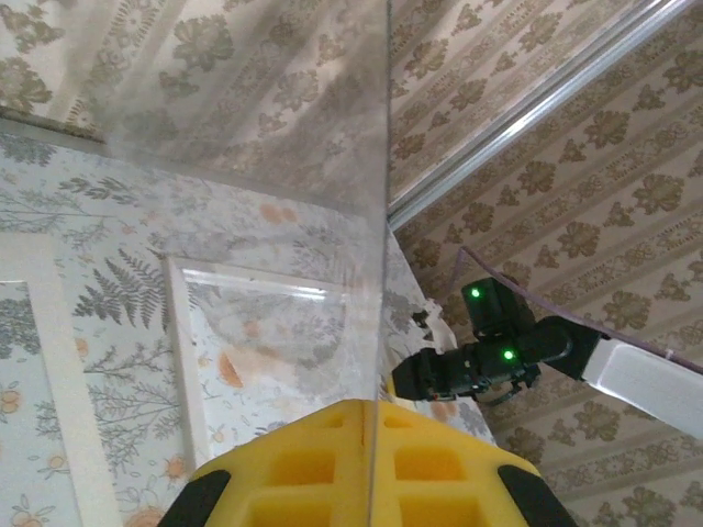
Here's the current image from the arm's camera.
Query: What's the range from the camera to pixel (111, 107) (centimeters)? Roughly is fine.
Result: 48 centimeters
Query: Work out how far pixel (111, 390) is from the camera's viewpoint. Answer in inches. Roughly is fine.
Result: 14 inches
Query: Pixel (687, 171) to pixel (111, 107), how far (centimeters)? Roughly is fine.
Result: 82 centimeters
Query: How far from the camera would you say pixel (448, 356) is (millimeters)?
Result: 553 millimeters
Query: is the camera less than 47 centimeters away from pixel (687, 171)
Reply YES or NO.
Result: NO
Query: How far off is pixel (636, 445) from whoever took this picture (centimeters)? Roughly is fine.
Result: 68 centimeters
